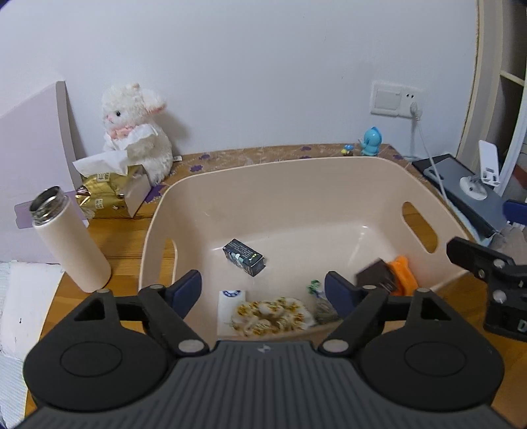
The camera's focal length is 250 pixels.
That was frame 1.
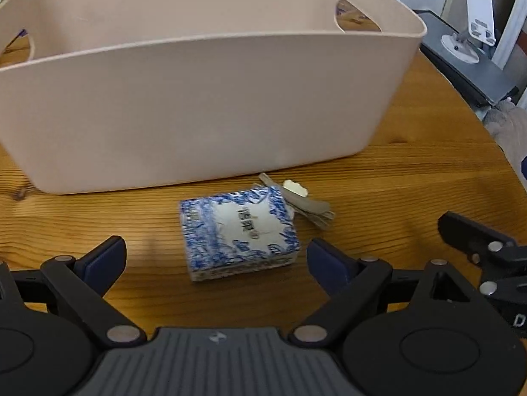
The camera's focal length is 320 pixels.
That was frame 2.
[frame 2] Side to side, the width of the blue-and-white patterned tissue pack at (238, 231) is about 6.4 centimeters.
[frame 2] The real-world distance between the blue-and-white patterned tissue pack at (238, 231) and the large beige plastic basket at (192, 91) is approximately 8.2 centimeters.
